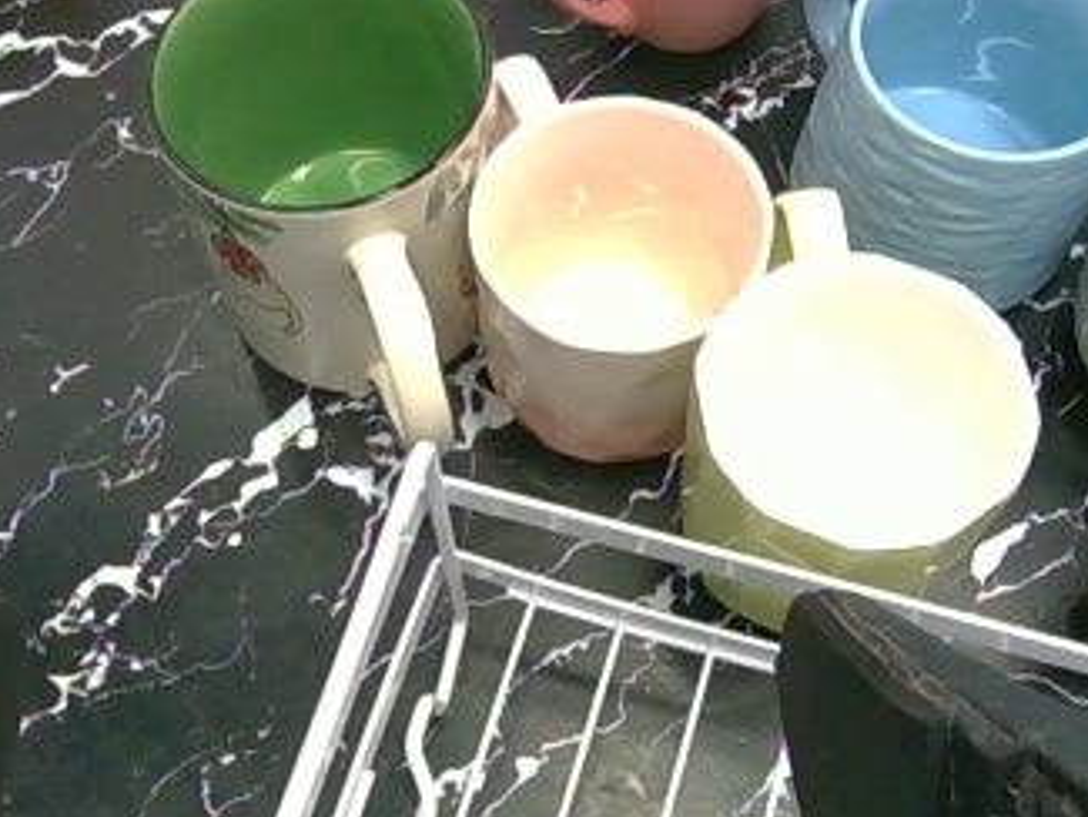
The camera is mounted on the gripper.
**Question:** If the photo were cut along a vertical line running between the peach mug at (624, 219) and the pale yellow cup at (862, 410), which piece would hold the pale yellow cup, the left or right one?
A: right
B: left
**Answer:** A: right

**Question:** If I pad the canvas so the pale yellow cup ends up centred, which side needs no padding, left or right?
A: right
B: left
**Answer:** B: left

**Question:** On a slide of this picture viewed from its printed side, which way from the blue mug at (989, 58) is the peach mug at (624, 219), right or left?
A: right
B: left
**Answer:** B: left

